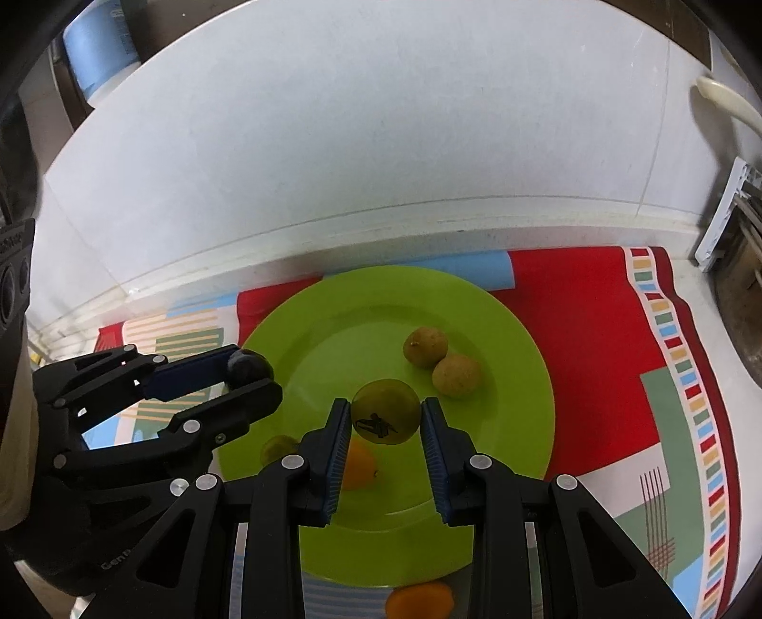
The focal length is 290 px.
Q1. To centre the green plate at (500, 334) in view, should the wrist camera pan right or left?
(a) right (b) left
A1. a

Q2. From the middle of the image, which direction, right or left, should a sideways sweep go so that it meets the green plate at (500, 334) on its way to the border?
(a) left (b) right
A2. b

